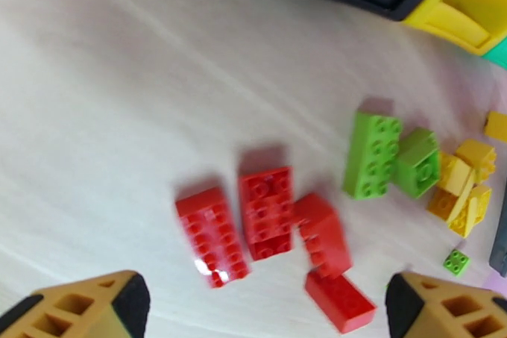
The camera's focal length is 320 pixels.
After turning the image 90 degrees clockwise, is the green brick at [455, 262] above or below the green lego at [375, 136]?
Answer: below
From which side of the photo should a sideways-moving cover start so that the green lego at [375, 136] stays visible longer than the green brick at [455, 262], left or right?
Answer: right
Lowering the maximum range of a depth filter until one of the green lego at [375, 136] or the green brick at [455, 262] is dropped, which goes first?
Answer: the green brick
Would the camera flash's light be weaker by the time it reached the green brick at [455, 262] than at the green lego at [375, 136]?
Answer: yes
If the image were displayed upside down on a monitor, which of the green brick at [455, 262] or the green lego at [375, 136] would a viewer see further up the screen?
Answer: the green brick
